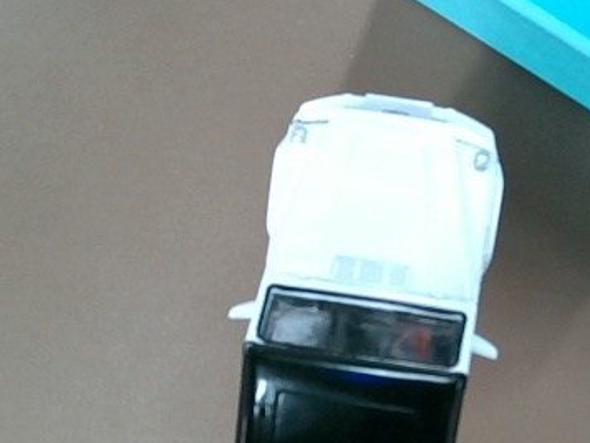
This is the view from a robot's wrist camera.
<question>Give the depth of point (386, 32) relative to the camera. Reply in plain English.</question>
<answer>Point (386, 32) sits 270mm from the camera.</answer>
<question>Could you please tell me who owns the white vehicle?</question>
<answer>I can't tell from the photo.</answer>
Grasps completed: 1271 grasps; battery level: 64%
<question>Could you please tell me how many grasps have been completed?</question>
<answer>1271 grasps</answer>
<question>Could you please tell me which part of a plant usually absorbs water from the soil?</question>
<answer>The roots</answer>
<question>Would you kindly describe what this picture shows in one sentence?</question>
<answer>A white toy vehicle with a black roof is seen from above on a brown surface, with part of a turquoise object in the top right corner.</answer>
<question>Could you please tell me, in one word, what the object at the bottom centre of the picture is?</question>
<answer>Car</answer>
